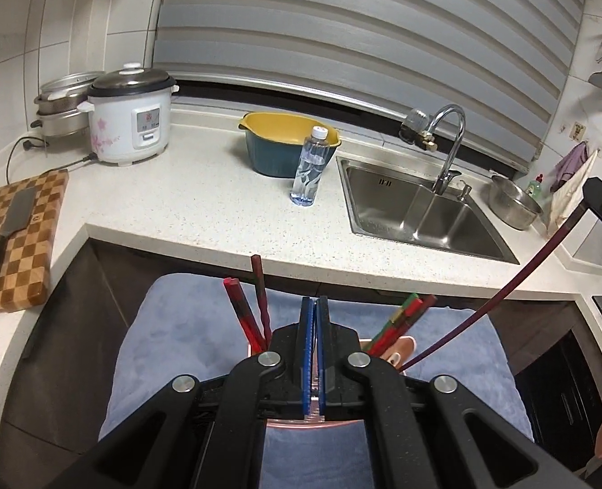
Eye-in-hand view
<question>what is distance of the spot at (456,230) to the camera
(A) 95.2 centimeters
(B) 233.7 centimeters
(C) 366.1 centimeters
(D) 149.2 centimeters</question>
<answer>(A) 95.2 centimeters</answer>
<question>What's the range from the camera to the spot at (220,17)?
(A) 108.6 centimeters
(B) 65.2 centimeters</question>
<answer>(B) 65.2 centimeters</answer>
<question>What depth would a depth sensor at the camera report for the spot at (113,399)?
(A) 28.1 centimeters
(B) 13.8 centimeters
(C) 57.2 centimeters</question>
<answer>(A) 28.1 centimeters</answer>
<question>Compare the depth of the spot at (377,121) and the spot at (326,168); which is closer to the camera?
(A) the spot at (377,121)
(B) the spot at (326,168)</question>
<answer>(B) the spot at (326,168)</answer>
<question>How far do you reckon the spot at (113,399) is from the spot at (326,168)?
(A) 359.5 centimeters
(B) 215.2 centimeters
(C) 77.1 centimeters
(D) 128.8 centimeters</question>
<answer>(C) 77.1 centimeters</answer>
